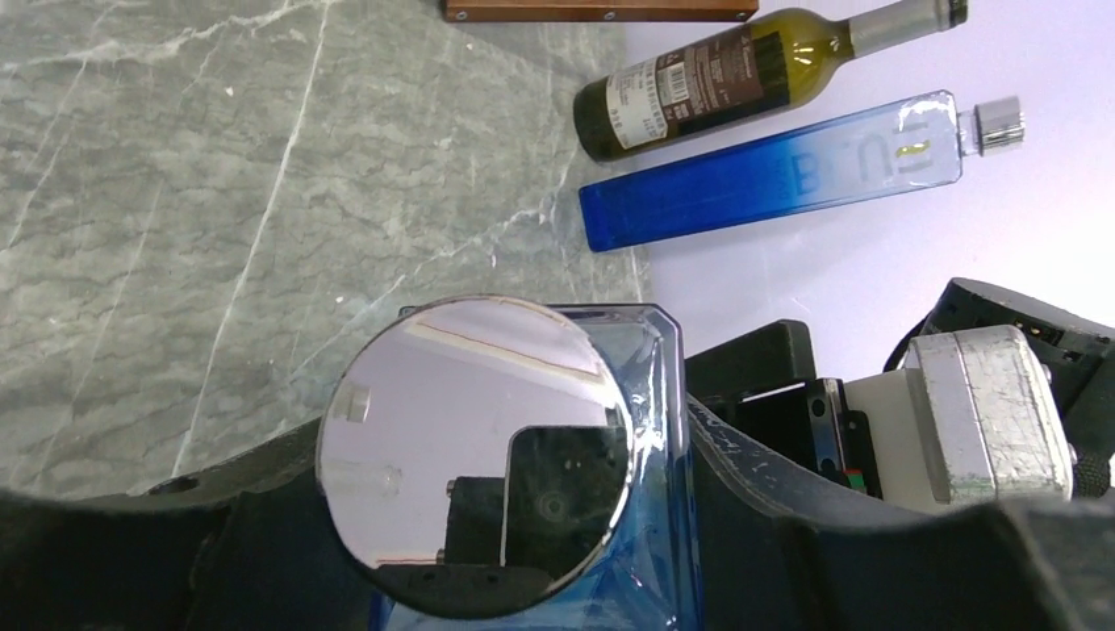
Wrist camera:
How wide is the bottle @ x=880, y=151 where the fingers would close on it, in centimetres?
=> Approximately 5.8 centimetres.
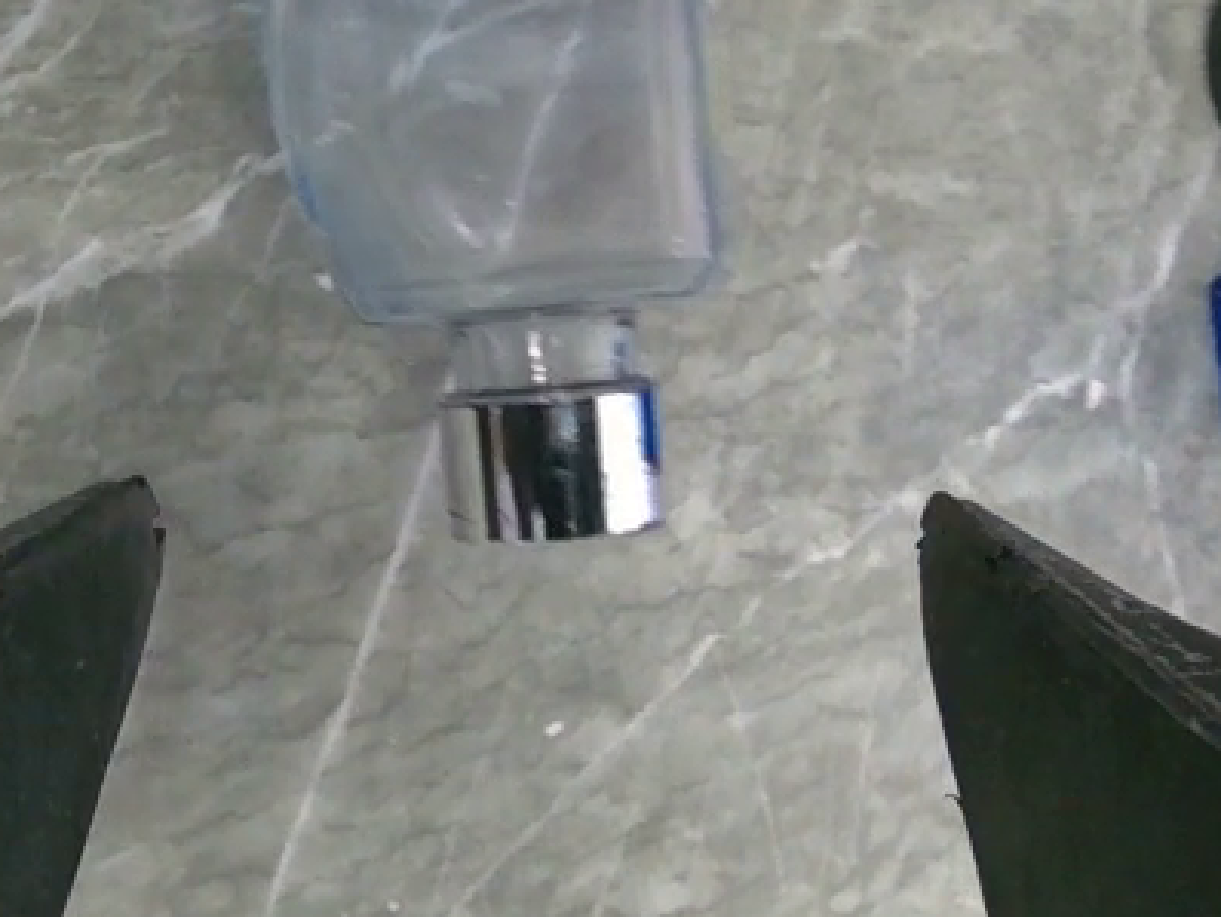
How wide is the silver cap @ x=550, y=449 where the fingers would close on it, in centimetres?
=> Approximately 2.1 centimetres.
